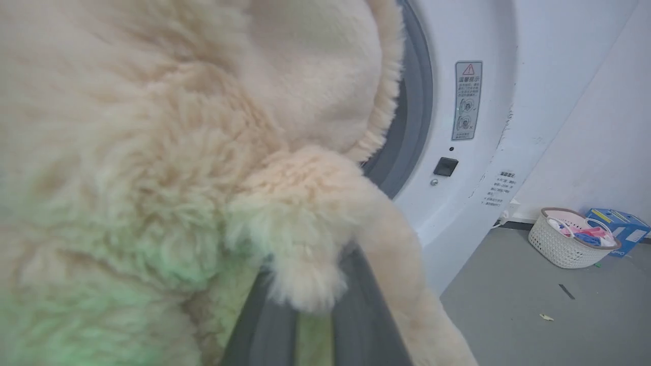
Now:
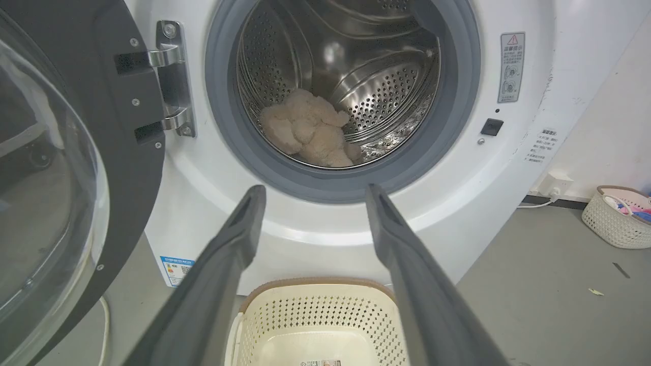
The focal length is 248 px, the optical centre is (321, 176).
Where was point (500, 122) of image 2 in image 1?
[455, 161]
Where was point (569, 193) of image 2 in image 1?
[517, 215]
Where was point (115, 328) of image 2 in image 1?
out of view
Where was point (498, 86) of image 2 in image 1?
[452, 121]
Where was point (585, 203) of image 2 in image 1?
[531, 224]
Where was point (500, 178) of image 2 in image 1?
[456, 223]
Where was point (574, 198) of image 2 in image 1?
[521, 220]
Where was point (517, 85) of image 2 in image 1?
[473, 121]
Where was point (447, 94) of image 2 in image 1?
[396, 128]
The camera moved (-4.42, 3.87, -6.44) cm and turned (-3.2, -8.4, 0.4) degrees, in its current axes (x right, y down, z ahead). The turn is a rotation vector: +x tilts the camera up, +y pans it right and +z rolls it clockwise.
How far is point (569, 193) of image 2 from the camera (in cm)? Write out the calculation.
In image 1: (517, 215)
Lens distortion: too large to triangulate
Depth by eye ≈ 101.8 cm
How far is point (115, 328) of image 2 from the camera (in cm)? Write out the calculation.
In image 1: out of view, so can't triangulate
Depth by eye ≈ 48.4 cm
